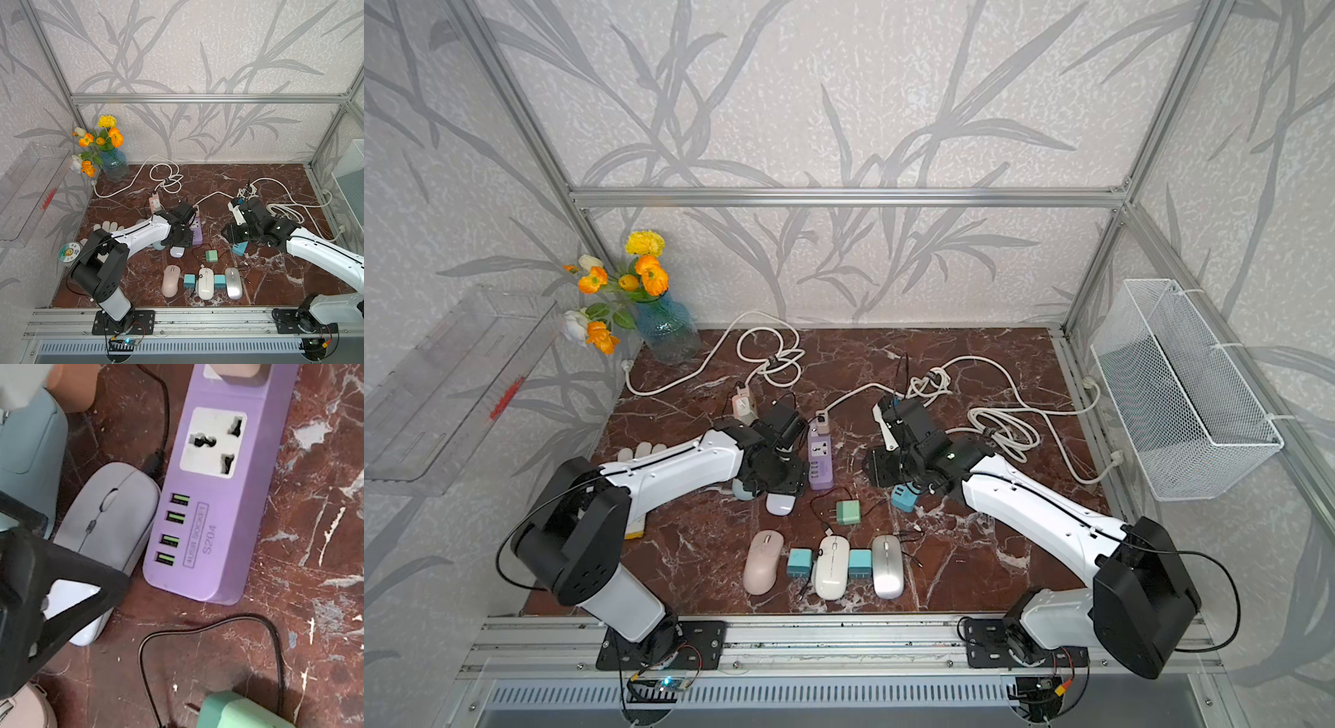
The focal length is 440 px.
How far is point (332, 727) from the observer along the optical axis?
21.2cm

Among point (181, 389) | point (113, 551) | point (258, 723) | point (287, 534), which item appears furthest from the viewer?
point (181, 389)

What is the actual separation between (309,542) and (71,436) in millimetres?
197

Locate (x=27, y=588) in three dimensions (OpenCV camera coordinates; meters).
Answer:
(-0.058, 0.016, 0.186)

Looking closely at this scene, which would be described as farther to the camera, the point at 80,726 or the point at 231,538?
the point at 80,726

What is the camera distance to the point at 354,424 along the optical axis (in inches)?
9.01

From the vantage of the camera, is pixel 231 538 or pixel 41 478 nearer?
pixel 231 538

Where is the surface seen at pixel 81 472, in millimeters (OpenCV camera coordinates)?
(-67, -48, 332)

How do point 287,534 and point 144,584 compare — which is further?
point 144,584

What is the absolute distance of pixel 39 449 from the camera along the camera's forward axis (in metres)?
0.297

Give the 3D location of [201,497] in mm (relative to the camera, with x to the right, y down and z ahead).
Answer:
(12, -24, 239)

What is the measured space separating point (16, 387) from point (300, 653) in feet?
0.568

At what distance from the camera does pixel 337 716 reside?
0.212 m

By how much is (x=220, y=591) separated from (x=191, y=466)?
0.066 meters

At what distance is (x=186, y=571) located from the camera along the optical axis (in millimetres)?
237

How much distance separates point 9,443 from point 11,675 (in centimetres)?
15.2

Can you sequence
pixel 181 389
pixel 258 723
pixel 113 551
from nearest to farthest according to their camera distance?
pixel 258 723 → pixel 113 551 → pixel 181 389

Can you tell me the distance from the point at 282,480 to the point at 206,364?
0.073m

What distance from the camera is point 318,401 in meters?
0.243

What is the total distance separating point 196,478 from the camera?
24.2 cm

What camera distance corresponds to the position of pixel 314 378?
0.806ft

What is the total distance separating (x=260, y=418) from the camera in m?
0.227

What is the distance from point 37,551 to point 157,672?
0.392 ft
